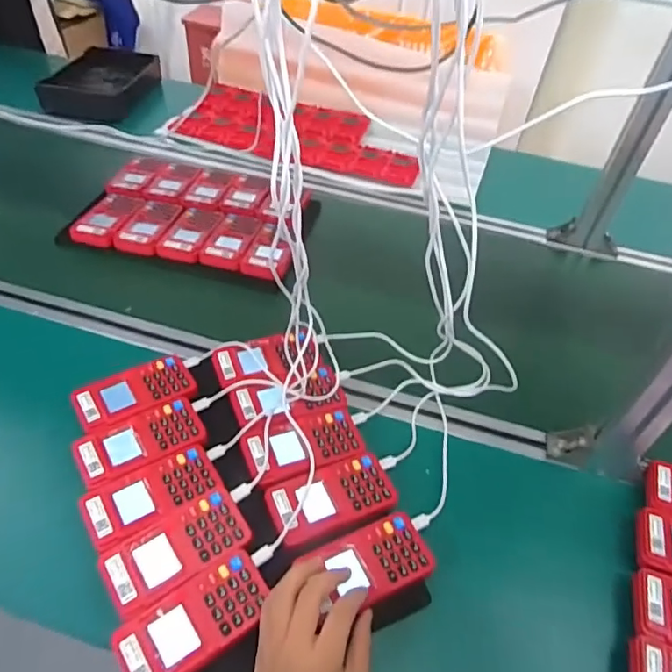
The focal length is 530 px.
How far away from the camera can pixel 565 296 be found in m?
0.94

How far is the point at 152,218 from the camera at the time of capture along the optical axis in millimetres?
798

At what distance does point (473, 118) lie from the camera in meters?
1.13

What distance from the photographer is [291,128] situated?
0.36 m

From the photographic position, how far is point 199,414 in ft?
1.86

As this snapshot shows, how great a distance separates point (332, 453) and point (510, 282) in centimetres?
58.9

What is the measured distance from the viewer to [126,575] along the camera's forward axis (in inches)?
17.12

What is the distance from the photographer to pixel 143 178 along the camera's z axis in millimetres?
871

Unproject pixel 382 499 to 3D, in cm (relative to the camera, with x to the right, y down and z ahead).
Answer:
(4.4, 15.7, 51.3)

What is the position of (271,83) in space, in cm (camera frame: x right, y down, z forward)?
(-4.1, -16.0, 33.9)

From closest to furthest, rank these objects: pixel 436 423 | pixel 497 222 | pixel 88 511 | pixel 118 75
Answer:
pixel 88 511, pixel 436 423, pixel 497 222, pixel 118 75

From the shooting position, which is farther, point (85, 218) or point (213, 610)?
point (85, 218)

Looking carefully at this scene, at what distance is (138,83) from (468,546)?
43.68 inches

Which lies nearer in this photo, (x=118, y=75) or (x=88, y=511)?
(x=88, y=511)

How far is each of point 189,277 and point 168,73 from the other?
2.16 m

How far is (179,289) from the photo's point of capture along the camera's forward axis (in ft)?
2.73

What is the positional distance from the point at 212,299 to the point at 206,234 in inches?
4.29

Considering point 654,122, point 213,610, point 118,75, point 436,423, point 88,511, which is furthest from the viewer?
point 118,75

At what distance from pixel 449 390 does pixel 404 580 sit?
0.21 m

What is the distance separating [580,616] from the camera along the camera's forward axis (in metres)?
0.75

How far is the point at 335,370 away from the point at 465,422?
6.64 inches

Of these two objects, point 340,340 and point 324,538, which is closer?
point 324,538

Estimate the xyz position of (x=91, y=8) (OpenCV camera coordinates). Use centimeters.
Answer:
(-99.3, -133.2, 216.9)
